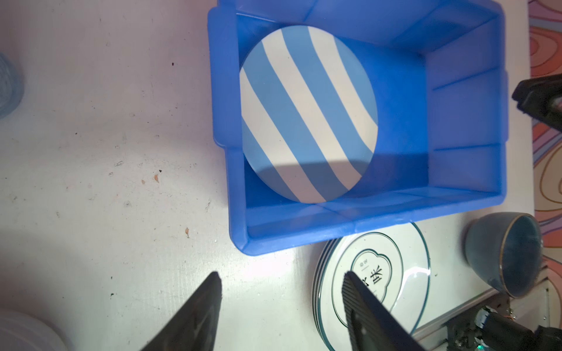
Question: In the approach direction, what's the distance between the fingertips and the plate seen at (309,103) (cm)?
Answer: 19.2 cm.

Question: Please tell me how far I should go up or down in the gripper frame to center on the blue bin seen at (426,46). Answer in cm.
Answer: Up: 11.5 cm.

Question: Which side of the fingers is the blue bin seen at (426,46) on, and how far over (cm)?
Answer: Right: 23.5 cm.

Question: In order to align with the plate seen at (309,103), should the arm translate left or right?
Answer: Right.

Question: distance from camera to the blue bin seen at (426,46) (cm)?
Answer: 31.3 cm.

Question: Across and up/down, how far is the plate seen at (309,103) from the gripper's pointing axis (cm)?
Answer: Right: 3.7 cm, then up: 5.0 cm.

